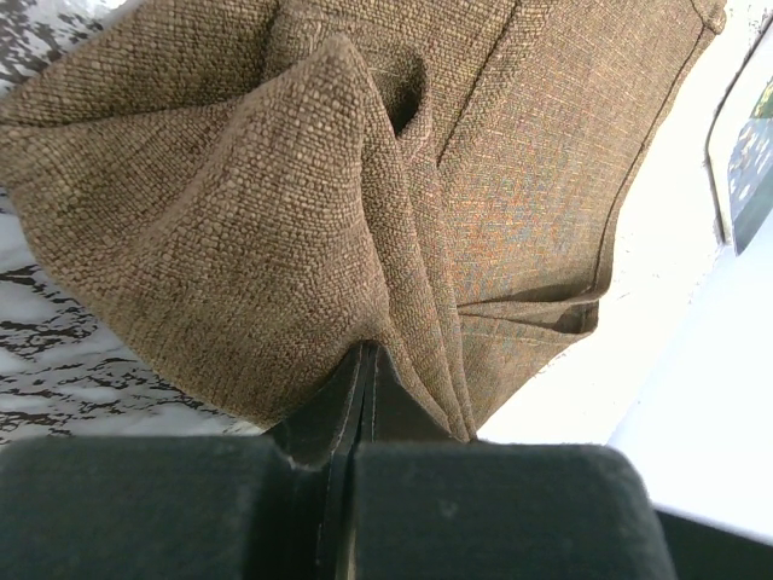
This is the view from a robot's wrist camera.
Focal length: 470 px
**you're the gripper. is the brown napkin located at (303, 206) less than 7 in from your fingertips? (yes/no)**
yes

